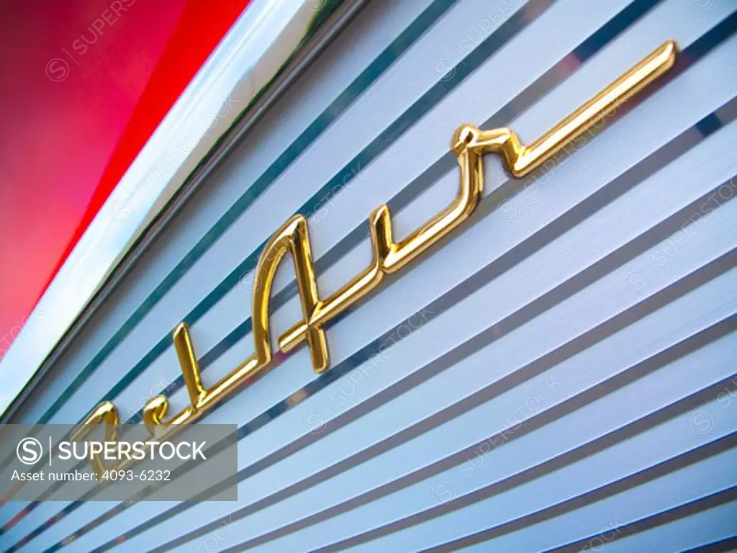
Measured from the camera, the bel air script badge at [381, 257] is 10.3 inches away.
